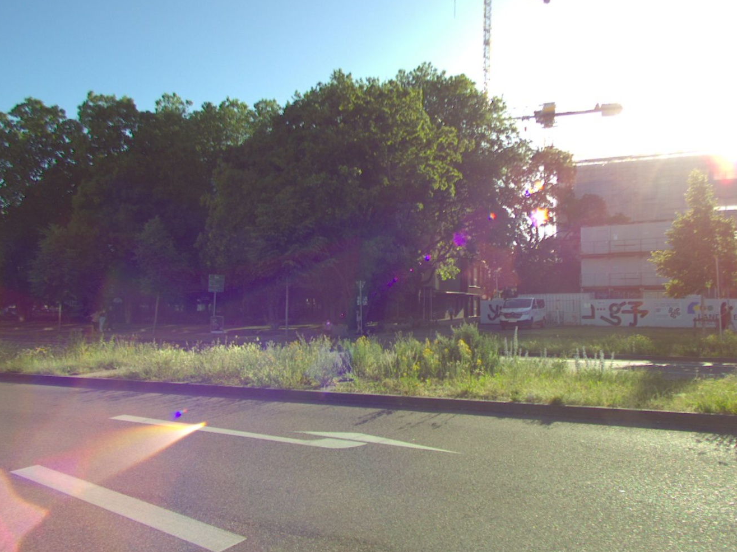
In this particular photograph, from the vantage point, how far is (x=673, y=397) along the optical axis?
719 cm

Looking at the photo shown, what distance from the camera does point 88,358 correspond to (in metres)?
13.9

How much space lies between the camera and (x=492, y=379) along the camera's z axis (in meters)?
8.85

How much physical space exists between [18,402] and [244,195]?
31144 millimetres

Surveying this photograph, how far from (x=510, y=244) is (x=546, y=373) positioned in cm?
4019

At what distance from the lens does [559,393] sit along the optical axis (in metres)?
7.37

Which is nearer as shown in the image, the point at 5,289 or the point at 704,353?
the point at 704,353

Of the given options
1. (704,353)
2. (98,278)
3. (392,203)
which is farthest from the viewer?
(98,278)

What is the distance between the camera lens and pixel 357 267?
35661 mm

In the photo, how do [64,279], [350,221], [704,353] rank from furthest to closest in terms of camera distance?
[64,279] → [350,221] → [704,353]

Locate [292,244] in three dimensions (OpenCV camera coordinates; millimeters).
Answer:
(-4007, -1591, 29528)

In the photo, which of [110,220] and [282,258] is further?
[110,220]

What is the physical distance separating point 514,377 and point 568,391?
6.84 ft

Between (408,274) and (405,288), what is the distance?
1.38 m

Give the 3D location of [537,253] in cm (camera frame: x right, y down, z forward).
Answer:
(1595, -203, 5336)

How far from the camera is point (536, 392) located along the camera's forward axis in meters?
7.70

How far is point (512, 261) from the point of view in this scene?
5688 cm

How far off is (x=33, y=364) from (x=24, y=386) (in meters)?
1.78

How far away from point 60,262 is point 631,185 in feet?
221

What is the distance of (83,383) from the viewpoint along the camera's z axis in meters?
10.6

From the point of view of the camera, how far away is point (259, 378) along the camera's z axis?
964cm

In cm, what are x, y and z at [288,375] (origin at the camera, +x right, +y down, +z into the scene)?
(-142, 171, 977)

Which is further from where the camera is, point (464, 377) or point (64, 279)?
point (64, 279)
